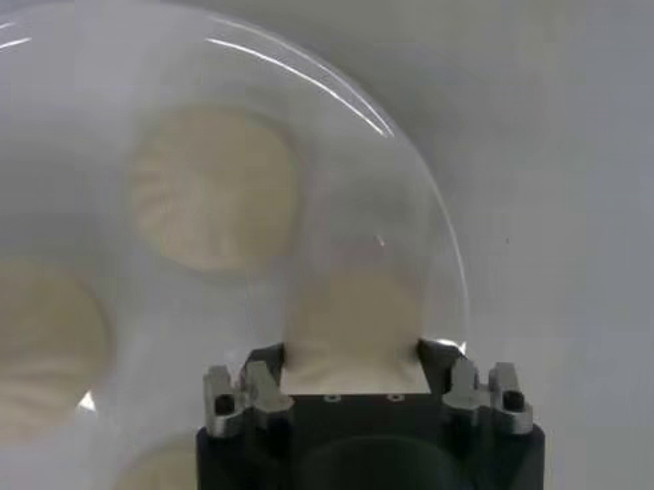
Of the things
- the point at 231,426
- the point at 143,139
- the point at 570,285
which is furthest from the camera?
the point at 570,285

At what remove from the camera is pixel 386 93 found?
255mm

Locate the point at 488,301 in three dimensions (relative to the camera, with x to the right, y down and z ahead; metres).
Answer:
(0.102, 0.036, 0.275)

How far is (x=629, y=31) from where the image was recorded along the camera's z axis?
298mm

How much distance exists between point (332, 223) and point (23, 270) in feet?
0.538

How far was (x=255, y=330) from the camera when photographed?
0.831ft

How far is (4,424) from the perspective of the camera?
233 mm

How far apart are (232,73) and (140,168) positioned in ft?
0.240

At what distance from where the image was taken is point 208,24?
0.212 meters

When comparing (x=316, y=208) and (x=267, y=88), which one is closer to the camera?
(x=267, y=88)

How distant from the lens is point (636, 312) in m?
0.307

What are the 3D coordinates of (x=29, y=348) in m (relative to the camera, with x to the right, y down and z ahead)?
(-0.144, 0.050, 0.213)

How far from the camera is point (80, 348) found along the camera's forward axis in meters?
0.233

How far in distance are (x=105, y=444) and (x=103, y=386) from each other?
0.096ft

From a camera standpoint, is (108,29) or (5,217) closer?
(108,29)

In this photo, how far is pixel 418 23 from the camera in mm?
259

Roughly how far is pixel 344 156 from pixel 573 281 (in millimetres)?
179

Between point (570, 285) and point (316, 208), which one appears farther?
point (570, 285)

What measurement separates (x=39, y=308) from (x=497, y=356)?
0.871 feet

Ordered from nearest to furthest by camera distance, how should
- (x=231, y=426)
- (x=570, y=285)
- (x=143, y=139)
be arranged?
(x=231, y=426), (x=143, y=139), (x=570, y=285)

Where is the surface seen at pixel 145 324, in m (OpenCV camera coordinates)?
(-0.102, 0.045, 0.248)

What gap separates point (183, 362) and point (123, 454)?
0.176ft

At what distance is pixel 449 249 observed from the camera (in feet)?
0.844
